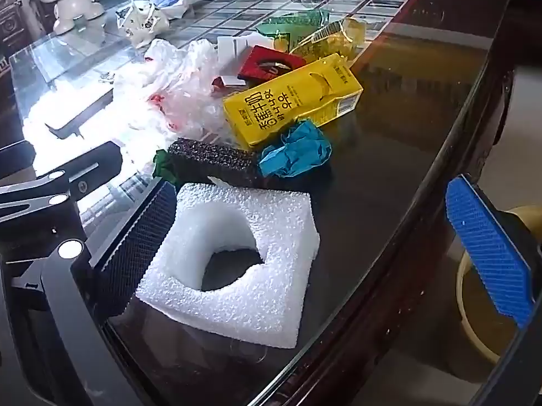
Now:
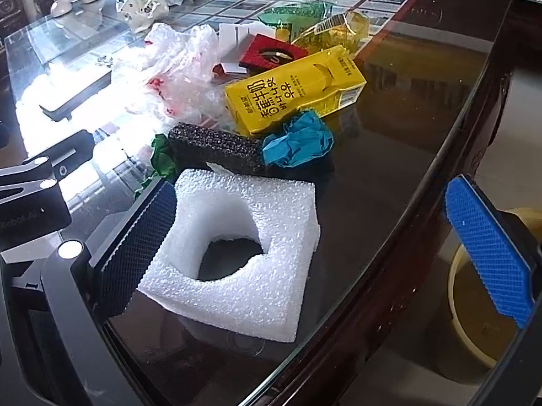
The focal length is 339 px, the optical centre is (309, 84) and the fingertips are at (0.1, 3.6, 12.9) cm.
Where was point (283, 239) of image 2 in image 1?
[279, 249]
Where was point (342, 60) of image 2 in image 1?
[338, 68]
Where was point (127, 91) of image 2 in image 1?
[129, 107]
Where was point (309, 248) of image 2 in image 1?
[307, 257]
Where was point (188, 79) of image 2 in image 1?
[188, 94]
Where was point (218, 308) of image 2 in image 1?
[217, 316]
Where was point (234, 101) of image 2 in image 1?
[233, 114]
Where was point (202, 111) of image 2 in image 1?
[203, 124]
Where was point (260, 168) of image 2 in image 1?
[258, 180]
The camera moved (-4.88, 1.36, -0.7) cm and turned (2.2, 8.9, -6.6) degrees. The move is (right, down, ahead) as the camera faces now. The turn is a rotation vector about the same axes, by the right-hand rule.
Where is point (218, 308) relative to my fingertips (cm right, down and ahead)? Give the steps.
Same point in image 1: (217, 316)
Lens distortion: too large to triangulate
Estimated depth ≈ 13.0 cm
Right of the camera ≈ -4.3 cm
Down from the camera ≈ 10.5 cm
Offset = (right, down, depth) - fingertips = (-4.3, 10.5, 13.0) - (0.1, 3.6, 12.9) = (-4.4, 6.9, 0.1) cm
Between the fingers? no
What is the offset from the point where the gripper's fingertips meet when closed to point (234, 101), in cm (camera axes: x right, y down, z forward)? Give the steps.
Same point in image 1: (233, 114)
Lens distortion: small
Without the rotation = (233, 114) rotated by (-2.2, -8.9, 6.6) degrees = (171, 116)
Disparity in x = 171 - 234 = -63 px
Pixels from centre = 171 - 309 = -138 px
Depth = (focal length * move right - pixels from centre * move ahead) / disparity = (339 * (-4.88) - (-138) * (-0.7)) / (-63) = (-1654.32 - 96.6) / (-63) = -1750.92 / (-63) = 27.8 cm
Right of the camera = (x - centre x) * depth / focal length = (234 - 309) * 27.8 / 339 = -6.2 cm
Down from the camera = (y - centre y) * depth / focal length = (101 - 84) * 27.8 / 339 = 1.4 cm
Offset = (right, down, depth) - fingertips = (-6.2, 1.4, 27.8) - (0.1, 3.6, 12.9) = (-6.3, -2.2, 14.9) cm
Between the fingers? no
